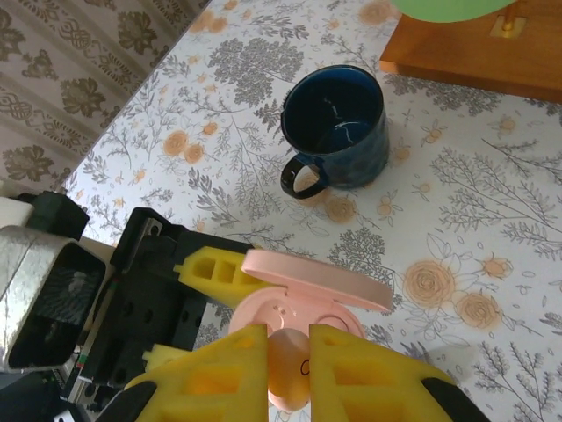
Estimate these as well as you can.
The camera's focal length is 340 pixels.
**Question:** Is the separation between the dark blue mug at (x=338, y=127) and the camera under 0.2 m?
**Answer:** nope

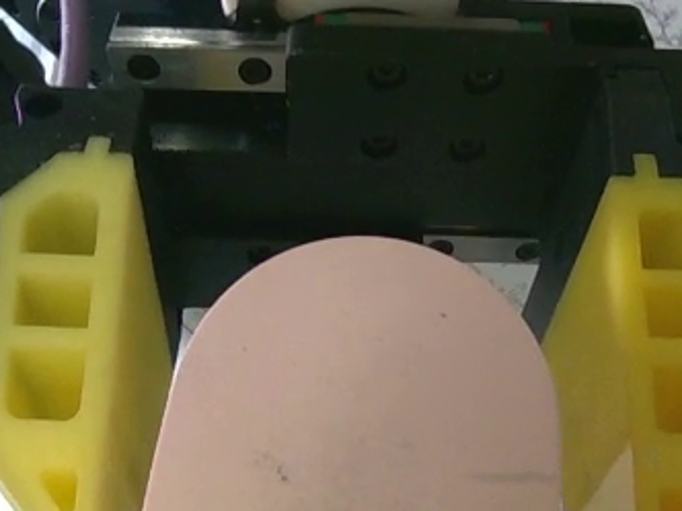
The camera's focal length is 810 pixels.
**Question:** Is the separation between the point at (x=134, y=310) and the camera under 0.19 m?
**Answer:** yep

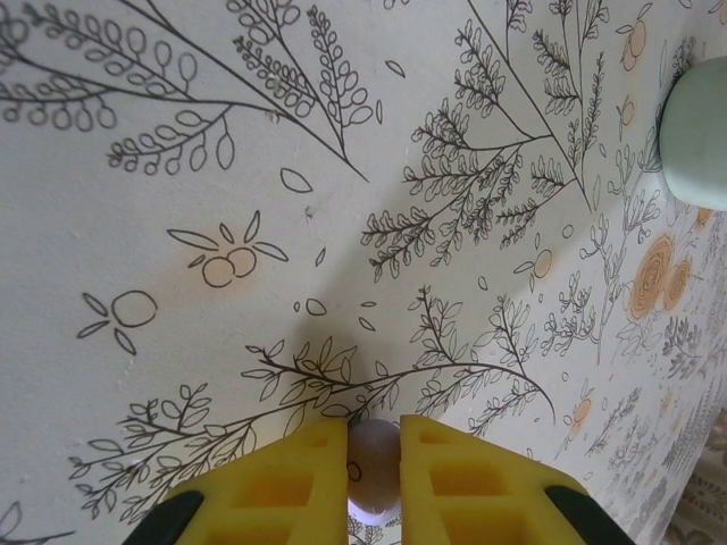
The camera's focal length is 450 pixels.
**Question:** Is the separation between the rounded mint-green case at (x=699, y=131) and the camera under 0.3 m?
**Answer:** yep

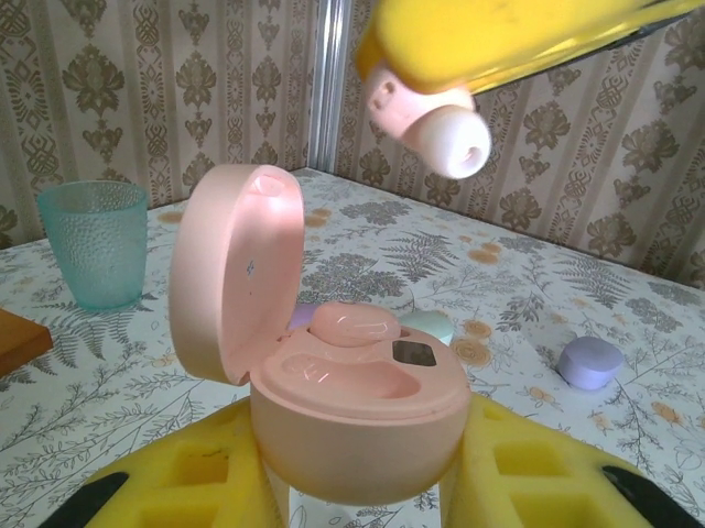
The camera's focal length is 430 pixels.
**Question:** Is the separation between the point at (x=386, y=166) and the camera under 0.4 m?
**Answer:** nope

